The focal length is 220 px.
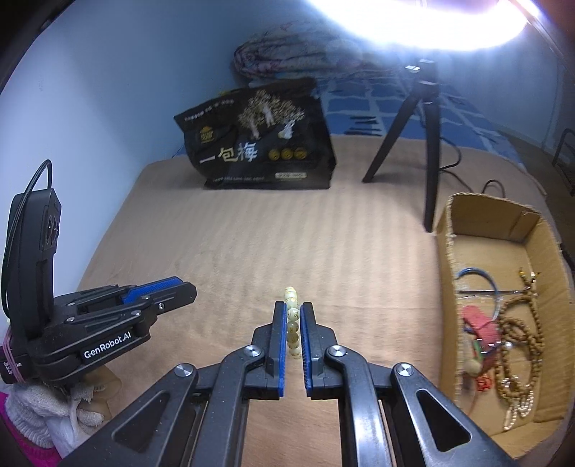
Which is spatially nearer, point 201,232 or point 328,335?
point 328,335

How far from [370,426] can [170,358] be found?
255 millimetres

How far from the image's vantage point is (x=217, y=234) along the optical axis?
312 millimetres

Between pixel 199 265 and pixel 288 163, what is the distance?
19.0 cm

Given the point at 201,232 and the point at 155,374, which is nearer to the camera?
the point at 155,374

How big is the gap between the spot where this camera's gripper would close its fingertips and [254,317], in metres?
0.111

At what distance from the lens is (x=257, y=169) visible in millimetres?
326

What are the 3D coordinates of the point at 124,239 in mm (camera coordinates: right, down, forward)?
(-350, -23, 374)

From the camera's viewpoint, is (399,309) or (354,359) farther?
(399,309)

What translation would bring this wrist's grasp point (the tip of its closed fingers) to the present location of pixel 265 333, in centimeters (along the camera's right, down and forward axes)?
(-1.2, 0.2, -3.3)

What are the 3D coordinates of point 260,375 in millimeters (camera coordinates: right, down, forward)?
(-11, 46, 72)

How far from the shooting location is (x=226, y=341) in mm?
218

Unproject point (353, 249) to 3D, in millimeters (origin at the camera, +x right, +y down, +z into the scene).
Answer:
(74, 0, 247)

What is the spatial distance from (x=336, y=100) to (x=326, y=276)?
0.596 m

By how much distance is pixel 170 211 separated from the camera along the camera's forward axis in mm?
378

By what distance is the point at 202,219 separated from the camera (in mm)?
339

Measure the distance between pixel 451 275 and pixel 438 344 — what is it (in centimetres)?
7.2

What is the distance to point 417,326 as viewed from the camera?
0.181m

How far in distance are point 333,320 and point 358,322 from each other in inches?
1.00

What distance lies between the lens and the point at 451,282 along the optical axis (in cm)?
15.0

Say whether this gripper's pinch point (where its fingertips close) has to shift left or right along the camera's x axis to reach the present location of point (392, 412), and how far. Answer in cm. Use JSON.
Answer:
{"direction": "right", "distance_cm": 3.5}

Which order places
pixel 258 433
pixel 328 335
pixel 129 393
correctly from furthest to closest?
pixel 129 393, pixel 258 433, pixel 328 335

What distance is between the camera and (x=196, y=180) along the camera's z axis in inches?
16.33

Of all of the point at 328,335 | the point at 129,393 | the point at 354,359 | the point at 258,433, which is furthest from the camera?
the point at 129,393

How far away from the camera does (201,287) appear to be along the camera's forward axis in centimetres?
26.5

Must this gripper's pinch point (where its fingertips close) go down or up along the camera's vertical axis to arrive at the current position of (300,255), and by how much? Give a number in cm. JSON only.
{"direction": "up", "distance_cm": 3.0}
